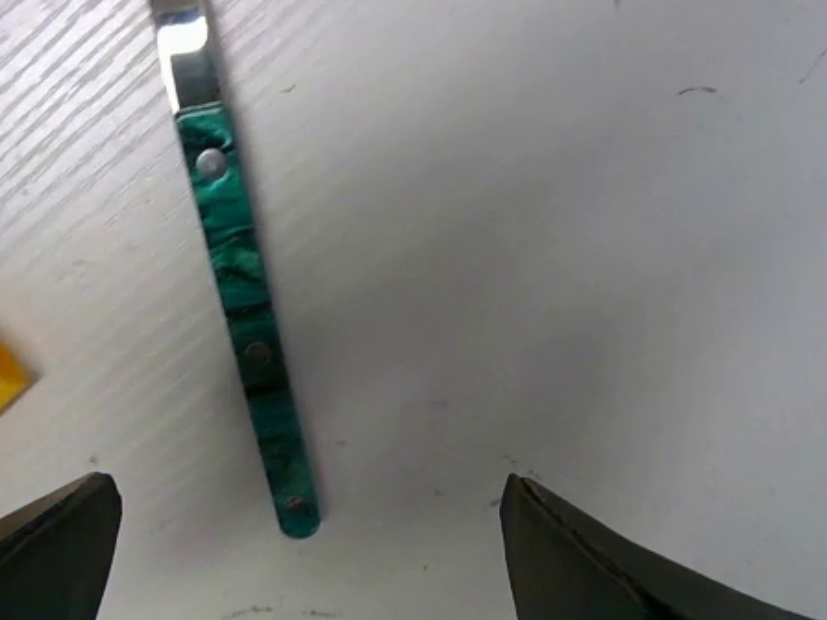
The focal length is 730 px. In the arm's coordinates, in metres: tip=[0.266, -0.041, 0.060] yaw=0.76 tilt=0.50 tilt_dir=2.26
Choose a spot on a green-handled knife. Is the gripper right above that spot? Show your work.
Green-handled knife: pixel (187, 23)
Spot straight below the gripper: (308, 402)
Error right in the image ~ -0.025 m
Error up in the image ~ 0.091 m
Image right, in the arm's axes = (cos(yaw), sin(yaw)) = (cos(0.76), sin(0.76)) = (0.725, 0.689)
Image up, in the arm's axes = (-sin(yaw), cos(yaw)) = (-0.689, 0.725)
Move = error right * image right + error up * image up = -0.025 * (0.725, 0.689) + 0.091 * (-0.689, 0.725) = (-0.081, 0.049) m
Target = tip + move = (0.266, -0.041) + (-0.081, 0.049) = (0.185, 0.008) m
Length of the move = sqrt((-0.081)**2 + 0.049**2) = 0.095 m
Lined up (within 0.02 m)? 0.095 >= 0.02, so no
